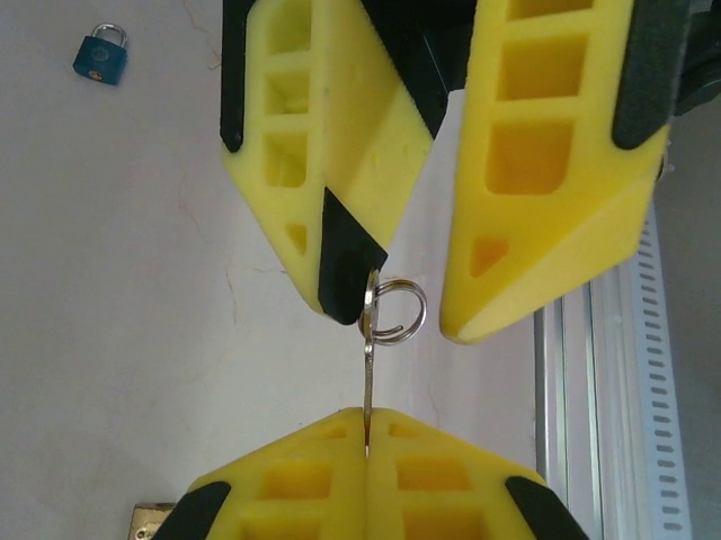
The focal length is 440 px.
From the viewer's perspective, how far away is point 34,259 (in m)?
0.244

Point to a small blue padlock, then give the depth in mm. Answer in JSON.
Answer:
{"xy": [99, 54], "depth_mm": 278}

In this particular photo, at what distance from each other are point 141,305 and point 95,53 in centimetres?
16.5

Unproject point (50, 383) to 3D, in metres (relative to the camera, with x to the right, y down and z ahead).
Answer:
(-0.164, 0.060, 0.230)

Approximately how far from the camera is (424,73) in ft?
0.374

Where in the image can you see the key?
(368, 377)

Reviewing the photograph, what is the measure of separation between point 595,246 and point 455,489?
4.3 cm

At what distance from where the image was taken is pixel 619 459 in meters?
0.322

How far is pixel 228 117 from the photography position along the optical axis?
86 millimetres

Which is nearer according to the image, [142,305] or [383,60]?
[383,60]

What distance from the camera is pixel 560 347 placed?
1.098 ft

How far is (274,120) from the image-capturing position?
0.081 m

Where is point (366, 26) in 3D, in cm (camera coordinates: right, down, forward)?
(0.1, -4.7, 8.6)

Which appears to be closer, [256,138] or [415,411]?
[256,138]

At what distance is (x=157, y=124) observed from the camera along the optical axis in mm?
288

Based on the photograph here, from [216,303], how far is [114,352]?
0.200 feet

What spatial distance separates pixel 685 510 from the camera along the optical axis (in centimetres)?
33.5

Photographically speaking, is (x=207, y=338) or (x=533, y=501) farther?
(x=207, y=338)

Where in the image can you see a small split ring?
(397, 312)

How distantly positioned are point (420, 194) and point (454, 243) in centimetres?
27.9
